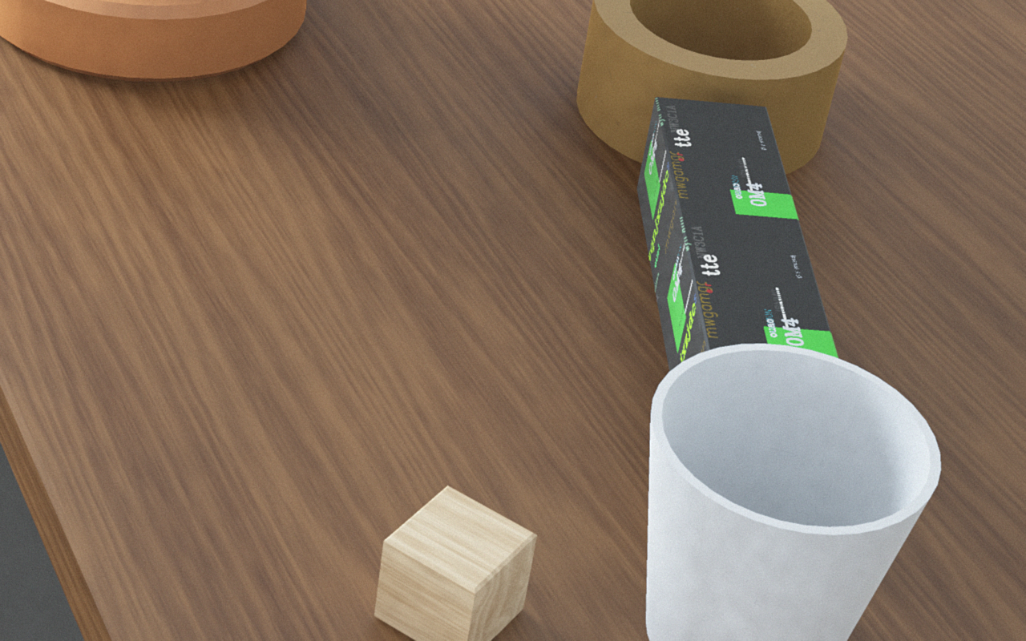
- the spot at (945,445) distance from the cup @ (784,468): 11.0 centimetres
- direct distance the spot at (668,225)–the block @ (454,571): 20.6 centimetres
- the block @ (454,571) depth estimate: 57.3 centimetres
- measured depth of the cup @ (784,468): 61.5 centimetres
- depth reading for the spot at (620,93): 81.6 centimetres
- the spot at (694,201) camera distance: 72.4 centimetres
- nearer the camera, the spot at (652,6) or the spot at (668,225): The spot at (668,225)
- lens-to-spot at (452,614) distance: 57.8 centimetres
